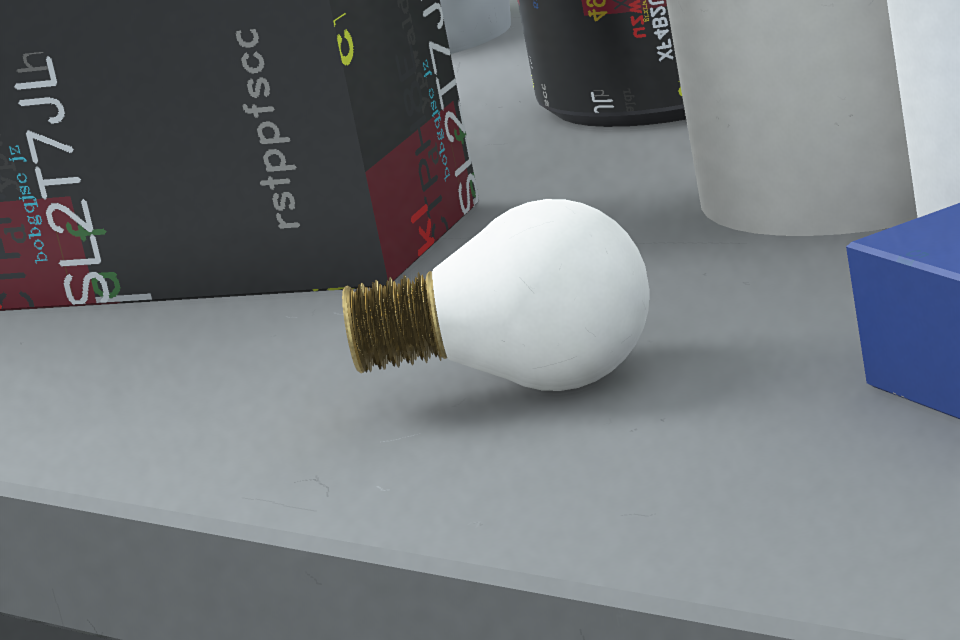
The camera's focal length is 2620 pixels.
Between point column 217, row 275 and the bulb @ column 514, row 301, how far is it? Roughly is fine.
Approximately 5 inches.
Estimate depth: the bulb @ column 514, row 301. Roughly is fine.
The bulb @ column 514, row 301 sits about 18 inches away.
What's the camera depth reading for point column 344, row 143? Roughly is fine.
Point column 344, row 143 sits about 22 inches away.
How far from point column 110, row 215 is point column 933, row 142? Roughly is fine.
I'd say 7 inches.
Point column 110, row 215 vs point column 926, row 263: how much deeper into the scene is the first? Roughly is fine.
6 inches farther.
What's the depth of point column 851, row 81 in this frame? Roughly is fine.
Estimated at 21 inches.
